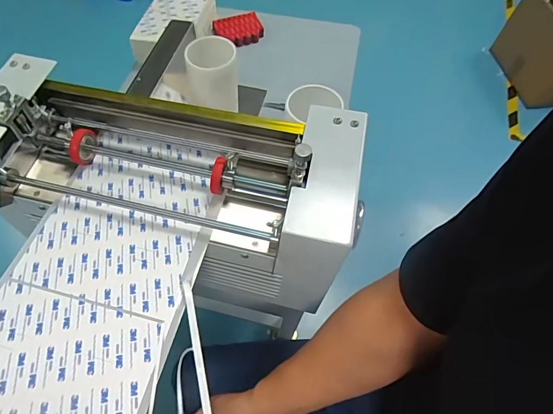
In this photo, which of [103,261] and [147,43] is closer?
[103,261]

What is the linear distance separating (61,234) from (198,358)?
224mm

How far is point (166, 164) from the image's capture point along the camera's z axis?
492 millimetres

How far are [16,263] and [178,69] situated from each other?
1.898 feet

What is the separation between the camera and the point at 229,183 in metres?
0.488

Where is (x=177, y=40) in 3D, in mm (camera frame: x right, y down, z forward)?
(-199, -336, 755)

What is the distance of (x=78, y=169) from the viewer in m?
0.502

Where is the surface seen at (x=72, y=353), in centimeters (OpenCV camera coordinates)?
(-20.3, 14.6, 36.8)

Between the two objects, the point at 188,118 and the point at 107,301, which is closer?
the point at 107,301

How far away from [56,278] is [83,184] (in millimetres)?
136

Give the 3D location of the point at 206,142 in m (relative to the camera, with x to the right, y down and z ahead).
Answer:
(-0.094, -0.087, 0.509)

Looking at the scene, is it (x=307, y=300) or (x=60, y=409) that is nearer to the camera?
(x=60, y=409)

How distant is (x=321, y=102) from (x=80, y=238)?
415 mm

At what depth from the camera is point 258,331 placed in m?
1.118

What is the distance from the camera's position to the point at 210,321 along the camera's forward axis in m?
1.105

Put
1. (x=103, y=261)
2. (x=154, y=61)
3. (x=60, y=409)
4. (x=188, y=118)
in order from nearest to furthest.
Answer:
(x=60, y=409), (x=103, y=261), (x=188, y=118), (x=154, y=61)

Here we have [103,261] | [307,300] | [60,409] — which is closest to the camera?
[60,409]

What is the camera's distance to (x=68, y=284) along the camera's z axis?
0.410 meters

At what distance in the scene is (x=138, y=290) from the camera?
1.360ft

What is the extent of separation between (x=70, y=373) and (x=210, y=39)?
1.768 ft

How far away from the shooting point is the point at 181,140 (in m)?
0.512

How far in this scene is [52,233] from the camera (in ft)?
1.457

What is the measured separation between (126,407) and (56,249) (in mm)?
201
